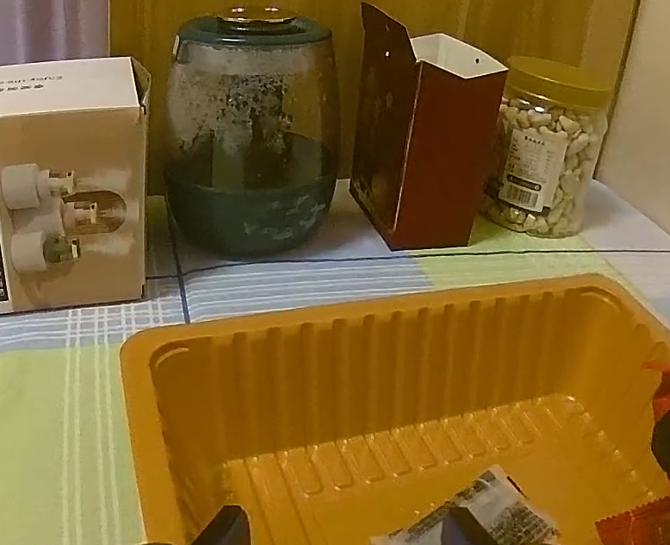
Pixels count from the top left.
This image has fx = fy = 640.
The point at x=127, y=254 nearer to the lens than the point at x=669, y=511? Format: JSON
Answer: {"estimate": false}
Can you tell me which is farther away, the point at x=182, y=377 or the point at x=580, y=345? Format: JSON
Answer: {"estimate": "point at x=580, y=345"}
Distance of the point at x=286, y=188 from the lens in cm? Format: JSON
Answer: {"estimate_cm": 42}
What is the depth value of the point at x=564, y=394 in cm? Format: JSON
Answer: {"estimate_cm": 36}
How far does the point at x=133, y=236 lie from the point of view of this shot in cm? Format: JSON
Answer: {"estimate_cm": 38}
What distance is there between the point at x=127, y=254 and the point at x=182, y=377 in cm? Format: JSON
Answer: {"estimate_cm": 14}
